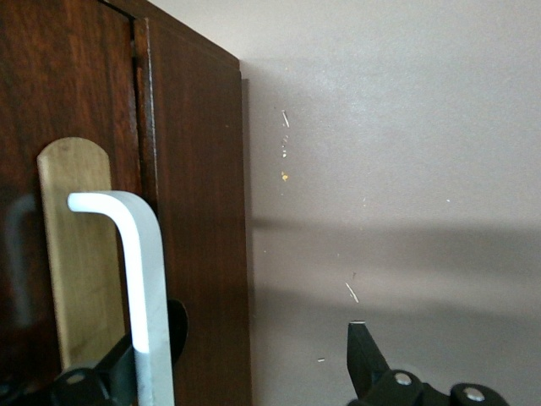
Query: How far does the drawer at pixel (190, 211) lie from the point of view of this shot?
Result: 191 millimetres from the camera.
Query: Point (428, 273) to point (524, 282), how far?
Result: They're about 56 millimetres apart.
Query: distance from camera to the white U-shaped bar handle at pixel (139, 288)?
Result: Its depth is about 116 millimetres.
Query: I need to know: is point (172, 107) over 100 millimetres from the camera? (yes/no)
Result: Yes
Query: I'm wondering how far the white U-shaped bar handle at pixel (139, 288) is from the drawer at pixel (190, 211).
Result: They're about 79 millimetres apart.
